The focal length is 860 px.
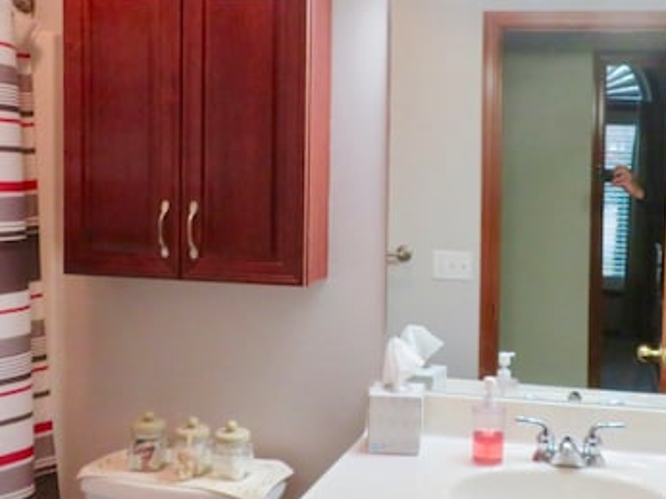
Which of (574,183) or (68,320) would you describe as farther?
(68,320)

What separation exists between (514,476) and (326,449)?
547 millimetres

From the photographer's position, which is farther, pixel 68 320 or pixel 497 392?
pixel 68 320

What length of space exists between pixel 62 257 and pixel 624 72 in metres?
1.45

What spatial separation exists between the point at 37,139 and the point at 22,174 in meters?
0.15

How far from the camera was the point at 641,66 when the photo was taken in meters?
1.82

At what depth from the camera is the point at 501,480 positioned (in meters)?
1.75

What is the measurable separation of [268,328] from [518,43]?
91cm

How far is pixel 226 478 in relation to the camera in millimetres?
1946

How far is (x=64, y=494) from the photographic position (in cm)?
235

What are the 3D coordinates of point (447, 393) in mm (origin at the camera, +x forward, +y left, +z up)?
(2003, -270, -339)

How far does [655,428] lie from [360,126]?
97 cm

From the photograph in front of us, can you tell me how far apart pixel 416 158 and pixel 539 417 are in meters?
0.66

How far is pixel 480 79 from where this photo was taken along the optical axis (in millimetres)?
1950

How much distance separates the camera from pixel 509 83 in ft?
6.30

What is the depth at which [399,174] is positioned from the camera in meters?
2.02

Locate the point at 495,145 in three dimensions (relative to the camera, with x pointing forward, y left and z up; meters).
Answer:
(1.94, -0.37, 0.24)

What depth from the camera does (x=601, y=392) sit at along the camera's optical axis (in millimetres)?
1905

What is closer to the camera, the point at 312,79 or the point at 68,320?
the point at 312,79

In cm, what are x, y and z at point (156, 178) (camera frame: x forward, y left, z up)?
(197, 39, 16)

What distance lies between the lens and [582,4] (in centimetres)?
185
